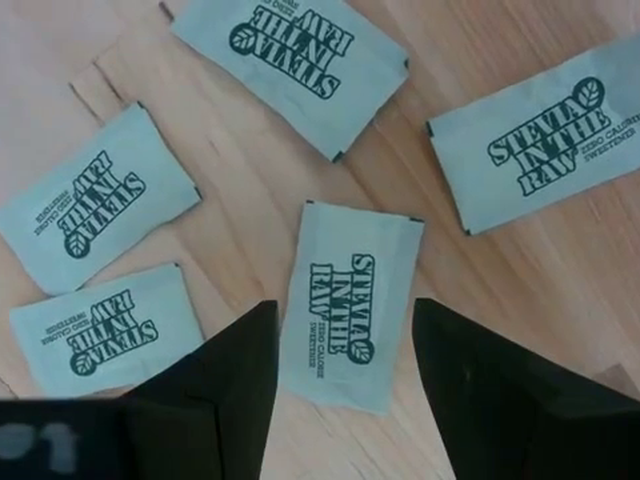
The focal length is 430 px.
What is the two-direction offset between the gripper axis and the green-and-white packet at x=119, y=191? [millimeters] Move the gripper 69mm to the left and 26mm up.
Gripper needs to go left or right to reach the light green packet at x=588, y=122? Right, no doubt.
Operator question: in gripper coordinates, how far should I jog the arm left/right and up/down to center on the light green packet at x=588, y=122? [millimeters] To line the gripper up with the light green packet at x=588, y=122 in its own frame, it should move 64mm to the right and 47mm up.
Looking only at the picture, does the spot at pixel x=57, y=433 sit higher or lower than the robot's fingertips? The spot at pixel x=57, y=433 is lower in the picture.
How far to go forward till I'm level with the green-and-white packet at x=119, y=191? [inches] 1.3in.
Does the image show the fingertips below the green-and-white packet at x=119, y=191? Yes.
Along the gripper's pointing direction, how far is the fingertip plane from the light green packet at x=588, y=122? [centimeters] Roughly 2.2cm ahead of the tips.
